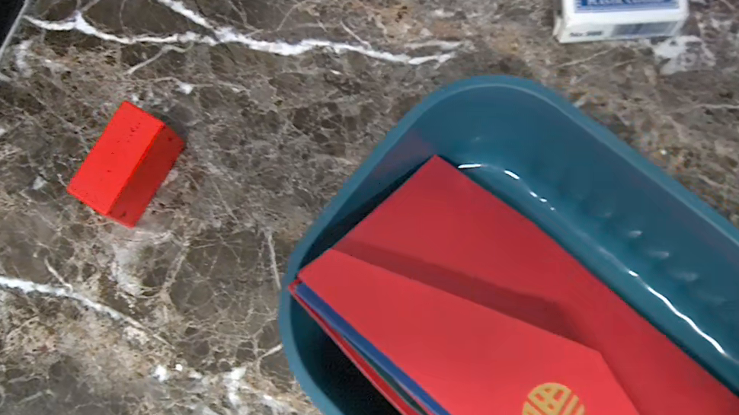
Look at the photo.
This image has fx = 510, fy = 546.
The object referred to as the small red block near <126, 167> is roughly 5.8 cm long.
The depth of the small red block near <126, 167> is 28.1 cm.
